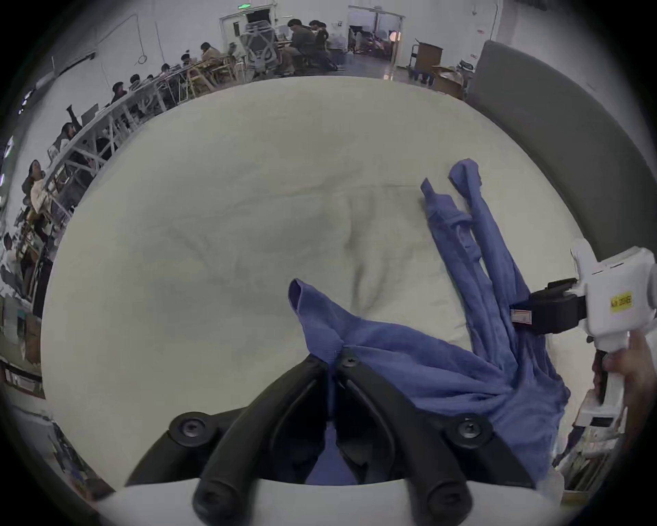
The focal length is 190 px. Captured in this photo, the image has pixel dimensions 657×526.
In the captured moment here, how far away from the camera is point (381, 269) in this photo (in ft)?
0.67

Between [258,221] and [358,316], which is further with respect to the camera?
[258,221]

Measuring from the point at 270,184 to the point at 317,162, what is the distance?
84 millimetres

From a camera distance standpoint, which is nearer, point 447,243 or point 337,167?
point 447,243

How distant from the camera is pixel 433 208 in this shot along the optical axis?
9.46 inches

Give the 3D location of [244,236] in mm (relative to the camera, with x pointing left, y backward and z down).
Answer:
(102, -221, -33)

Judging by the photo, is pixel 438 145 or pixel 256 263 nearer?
pixel 256 263

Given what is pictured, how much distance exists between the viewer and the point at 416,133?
1.202 ft

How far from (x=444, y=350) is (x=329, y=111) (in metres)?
0.55

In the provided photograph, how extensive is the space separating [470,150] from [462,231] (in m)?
0.33

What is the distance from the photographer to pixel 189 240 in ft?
0.71

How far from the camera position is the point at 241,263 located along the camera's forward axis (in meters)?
0.21

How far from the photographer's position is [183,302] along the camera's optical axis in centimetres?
18.1

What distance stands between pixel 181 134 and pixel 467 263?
758mm

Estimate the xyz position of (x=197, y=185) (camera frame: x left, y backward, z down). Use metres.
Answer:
(0.223, -0.267, -0.134)

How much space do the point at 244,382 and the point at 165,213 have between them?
28.4 cm

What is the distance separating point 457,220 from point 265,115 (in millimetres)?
496

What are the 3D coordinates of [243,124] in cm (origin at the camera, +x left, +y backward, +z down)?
(20.9, -37.1, -34.2)

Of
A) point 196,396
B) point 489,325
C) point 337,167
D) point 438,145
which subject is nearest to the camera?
point 196,396

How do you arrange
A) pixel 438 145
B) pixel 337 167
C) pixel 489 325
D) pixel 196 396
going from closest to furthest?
1. pixel 196 396
2. pixel 489 325
3. pixel 337 167
4. pixel 438 145

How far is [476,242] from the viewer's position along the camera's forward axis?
229 mm

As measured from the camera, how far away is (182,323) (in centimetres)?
17.1

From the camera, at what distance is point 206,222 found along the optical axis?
0.23m
